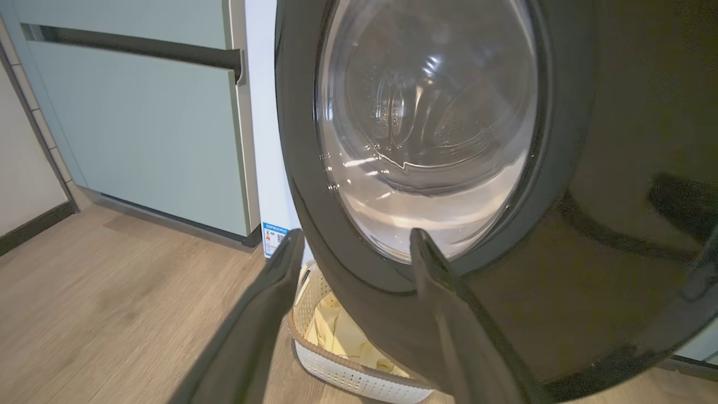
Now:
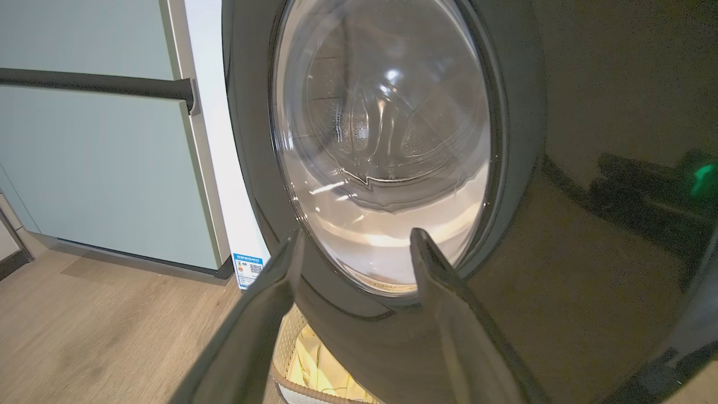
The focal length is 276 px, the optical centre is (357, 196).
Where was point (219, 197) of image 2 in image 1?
[255, 167]
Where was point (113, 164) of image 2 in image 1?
[161, 126]
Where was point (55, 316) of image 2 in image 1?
[96, 264]
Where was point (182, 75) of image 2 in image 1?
[233, 45]
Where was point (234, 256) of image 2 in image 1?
[263, 225]
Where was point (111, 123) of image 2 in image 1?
[163, 88]
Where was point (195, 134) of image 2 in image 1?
[239, 104]
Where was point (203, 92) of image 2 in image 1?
[252, 63]
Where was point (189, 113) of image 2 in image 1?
[236, 83]
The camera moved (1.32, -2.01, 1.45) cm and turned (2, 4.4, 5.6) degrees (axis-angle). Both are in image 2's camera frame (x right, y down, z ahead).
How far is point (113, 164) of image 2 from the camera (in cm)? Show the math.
In image 1: (161, 126)
Lens distortion: too large to triangulate
Estimated depth ≈ 50.6 cm
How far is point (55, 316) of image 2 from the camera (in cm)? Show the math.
In image 1: (96, 264)
Lens distortion: too large to triangulate
Estimated depth ≈ 59.2 cm
